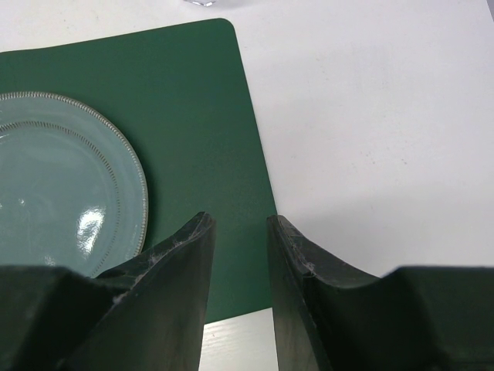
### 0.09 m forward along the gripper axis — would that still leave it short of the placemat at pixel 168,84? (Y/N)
Y

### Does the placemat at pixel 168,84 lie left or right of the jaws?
left

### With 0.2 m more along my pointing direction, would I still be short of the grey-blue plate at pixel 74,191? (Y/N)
N

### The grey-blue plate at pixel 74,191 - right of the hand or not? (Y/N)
N

